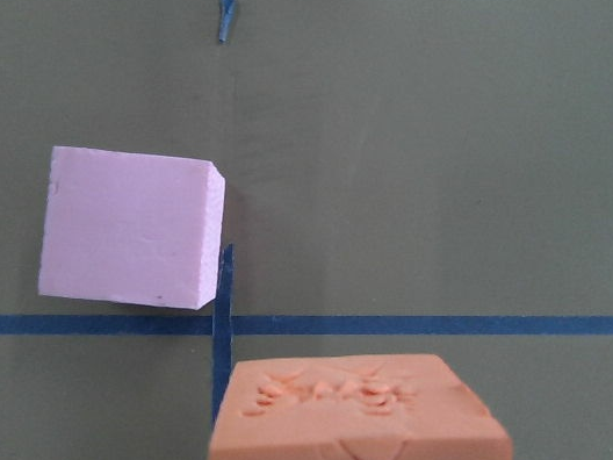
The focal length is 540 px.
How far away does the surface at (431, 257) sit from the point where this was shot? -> about 28.5 centimetres
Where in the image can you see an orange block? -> (358, 424)
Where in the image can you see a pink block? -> (132, 228)
